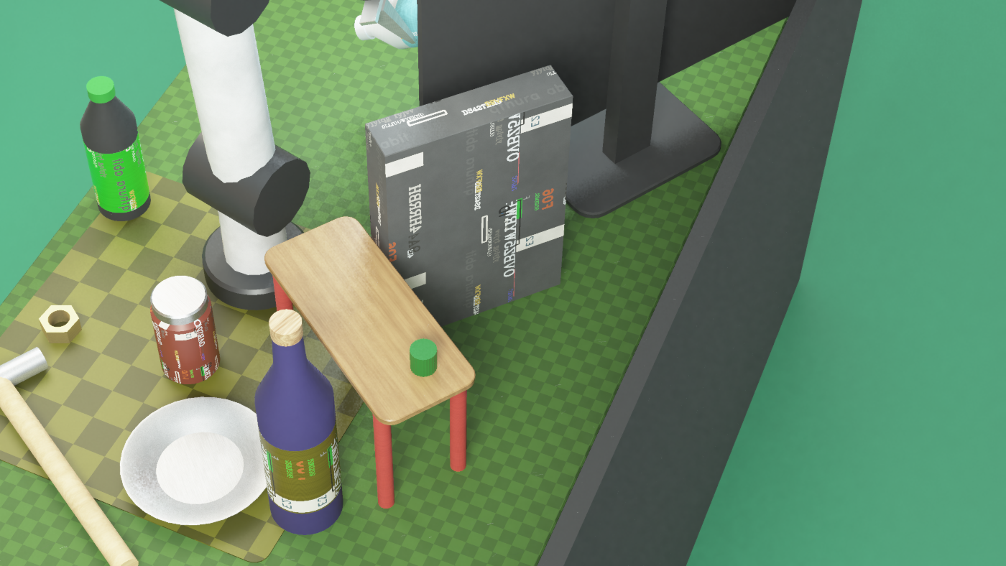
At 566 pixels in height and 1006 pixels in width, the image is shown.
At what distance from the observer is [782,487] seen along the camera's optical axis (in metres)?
2.621

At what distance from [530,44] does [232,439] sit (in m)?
0.537

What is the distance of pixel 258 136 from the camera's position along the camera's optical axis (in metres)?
1.863

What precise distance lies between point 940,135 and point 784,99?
4.101 ft

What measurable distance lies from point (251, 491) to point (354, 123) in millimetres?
564

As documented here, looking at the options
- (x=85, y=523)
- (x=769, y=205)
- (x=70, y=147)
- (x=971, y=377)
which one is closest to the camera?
(x=85, y=523)

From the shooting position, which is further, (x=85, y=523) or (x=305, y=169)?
(x=305, y=169)

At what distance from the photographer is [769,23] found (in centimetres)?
223.8

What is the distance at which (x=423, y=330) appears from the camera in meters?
1.799

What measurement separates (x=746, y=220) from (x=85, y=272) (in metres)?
0.755

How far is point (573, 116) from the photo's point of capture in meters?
2.112

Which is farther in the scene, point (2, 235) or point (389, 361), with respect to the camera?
point (2, 235)

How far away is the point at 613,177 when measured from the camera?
216.8 cm

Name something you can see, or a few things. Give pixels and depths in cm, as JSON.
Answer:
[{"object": "jar", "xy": [185, 330], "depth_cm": 188.8}]

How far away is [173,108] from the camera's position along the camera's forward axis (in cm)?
224.3

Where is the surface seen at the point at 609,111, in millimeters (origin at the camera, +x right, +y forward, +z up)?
(127, 2135, 204)

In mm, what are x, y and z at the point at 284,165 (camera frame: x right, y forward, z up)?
(-232, 1906, 125)

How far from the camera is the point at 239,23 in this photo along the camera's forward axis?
171.0cm
